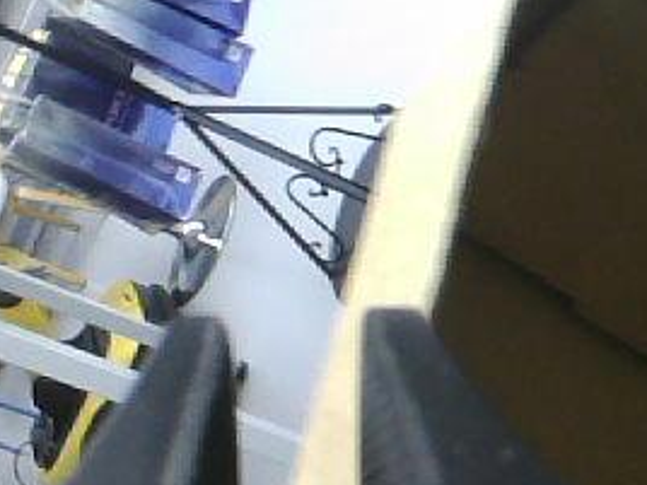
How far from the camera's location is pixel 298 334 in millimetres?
2949

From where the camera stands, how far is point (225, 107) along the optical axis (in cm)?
258.3

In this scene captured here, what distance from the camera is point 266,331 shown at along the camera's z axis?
3119mm

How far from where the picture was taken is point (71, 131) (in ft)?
7.641

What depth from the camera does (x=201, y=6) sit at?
7.762 feet

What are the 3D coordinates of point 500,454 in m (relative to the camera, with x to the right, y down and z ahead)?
(0.013, 0.015, 0.091)

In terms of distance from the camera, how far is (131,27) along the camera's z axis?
7.587 feet

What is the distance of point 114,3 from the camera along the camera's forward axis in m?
2.295

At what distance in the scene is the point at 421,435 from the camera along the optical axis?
0.093m

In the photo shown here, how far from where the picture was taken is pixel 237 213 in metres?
3.657
